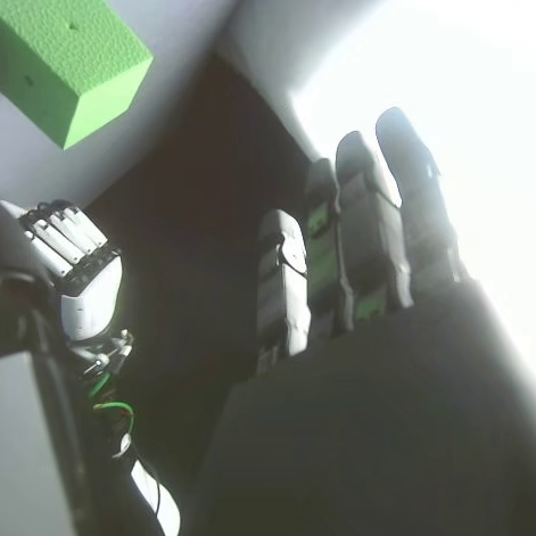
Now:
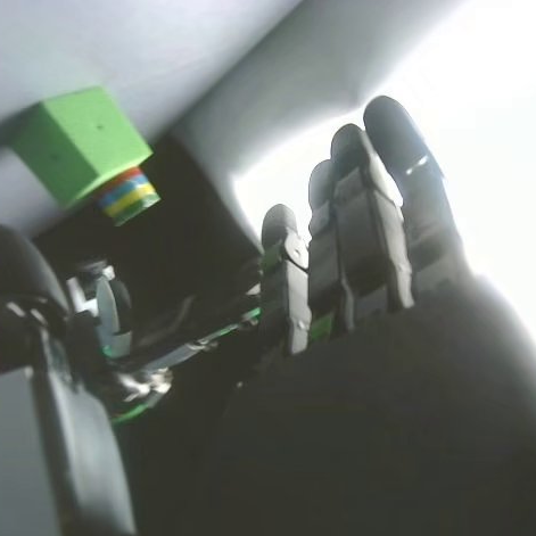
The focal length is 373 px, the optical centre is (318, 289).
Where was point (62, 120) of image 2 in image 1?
[16, 21]
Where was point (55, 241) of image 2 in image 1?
[125, 192]
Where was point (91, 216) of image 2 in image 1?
[155, 162]
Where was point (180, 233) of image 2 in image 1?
[243, 171]
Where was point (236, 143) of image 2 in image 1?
[288, 49]
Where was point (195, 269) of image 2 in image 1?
[262, 209]
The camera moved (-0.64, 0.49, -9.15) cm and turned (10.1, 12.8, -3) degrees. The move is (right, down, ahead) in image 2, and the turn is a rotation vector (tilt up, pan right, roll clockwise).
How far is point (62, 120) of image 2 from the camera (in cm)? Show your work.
In image 1: (16, 21)
Lens distortion: too large to triangulate
Depth by eye ≈ 25.8 cm
